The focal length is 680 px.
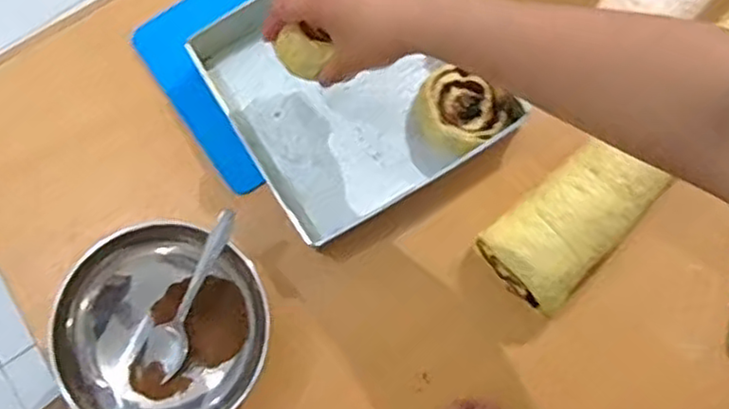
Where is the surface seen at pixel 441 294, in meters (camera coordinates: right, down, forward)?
(0.067, 0.078, 0.591)

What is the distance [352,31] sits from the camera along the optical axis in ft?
1.65

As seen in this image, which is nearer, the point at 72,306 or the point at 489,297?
the point at 72,306

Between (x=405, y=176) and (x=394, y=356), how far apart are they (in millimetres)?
160

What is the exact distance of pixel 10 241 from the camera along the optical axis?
0.60 meters

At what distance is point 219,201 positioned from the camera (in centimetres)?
61.6

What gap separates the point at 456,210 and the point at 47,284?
36.5 cm

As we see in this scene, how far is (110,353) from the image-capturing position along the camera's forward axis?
53.8cm

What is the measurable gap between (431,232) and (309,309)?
4.98 inches

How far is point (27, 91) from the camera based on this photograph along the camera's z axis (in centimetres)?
61.0

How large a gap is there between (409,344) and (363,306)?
5.1 cm

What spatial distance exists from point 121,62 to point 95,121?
0.198ft

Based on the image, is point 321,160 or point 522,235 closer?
point 522,235

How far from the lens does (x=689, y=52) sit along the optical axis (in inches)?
14.16

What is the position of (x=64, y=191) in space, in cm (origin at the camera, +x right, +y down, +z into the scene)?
(-27.0, -1.2, 61.5)

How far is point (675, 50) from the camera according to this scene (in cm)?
36.4

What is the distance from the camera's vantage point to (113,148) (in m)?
0.63

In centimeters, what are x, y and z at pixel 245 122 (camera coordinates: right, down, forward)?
(-11.0, -7.5, 63.0)

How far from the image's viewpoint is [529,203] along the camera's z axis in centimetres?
56.6

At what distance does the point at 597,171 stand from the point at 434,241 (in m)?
0.15
